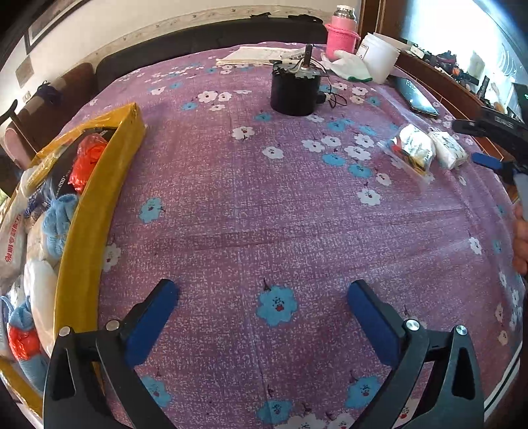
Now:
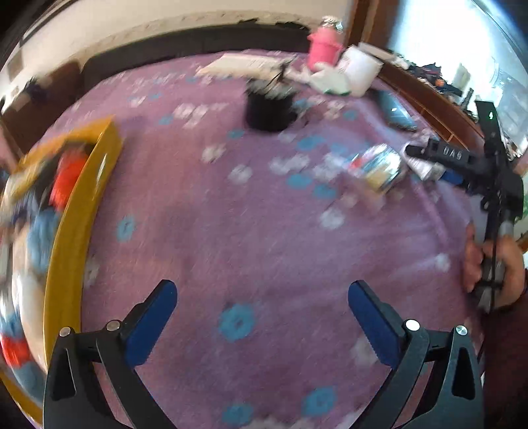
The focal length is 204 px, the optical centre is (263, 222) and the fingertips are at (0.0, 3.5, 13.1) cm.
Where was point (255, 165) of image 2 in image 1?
[285, 146]
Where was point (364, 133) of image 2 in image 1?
[390, 117]
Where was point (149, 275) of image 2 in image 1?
[177, 258]
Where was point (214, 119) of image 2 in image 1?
[239, 104]
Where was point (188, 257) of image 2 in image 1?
[221, 237]
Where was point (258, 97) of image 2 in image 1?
[287, 78]
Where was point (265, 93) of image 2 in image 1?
[294, 72]
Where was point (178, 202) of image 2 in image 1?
[207, 182]
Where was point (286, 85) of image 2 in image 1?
[311, 69]
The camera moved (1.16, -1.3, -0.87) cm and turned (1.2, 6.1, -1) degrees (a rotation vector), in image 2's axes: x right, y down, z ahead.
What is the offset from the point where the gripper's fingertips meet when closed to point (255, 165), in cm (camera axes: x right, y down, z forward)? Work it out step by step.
In image 1: (285, 146)
Lens distortion: too large to triangulate
Estimated depth ≈ 19.3 cm
Right of the camera = (x - centre x) × depth / focal length = (255 - 263) × 19.3 / 204 = -0.8 cm
Down from the camera = (y - centre y) × depth / focal length = (165 - 222) × 19.3 / 204 = -5.4 cm
From the fingertips = (right, down, depth) - fingertips = (-0.8, -5.4, 19.3) - (0.0, 3.5, 13.1) = (-0.8, -8.9, 6.2) cm
Is that point where the fingertips would close? no
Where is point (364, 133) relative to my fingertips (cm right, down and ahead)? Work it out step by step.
In image 1: (390, 117)
Lens distortion: too large to triangulate
Estimated depth ≈ 26.0 cm
Right of the camera ≈ 15.3 cm
Down from the camera ≈ -13.5 cm
From the fingertips = (right, down, depth) - fingertips = (15.3, -13.5, 26.0) - (0.0, 3.5, 13.1) = (15.3, -17.0, 12.9) cm
Is that point where the fingertips would close? no
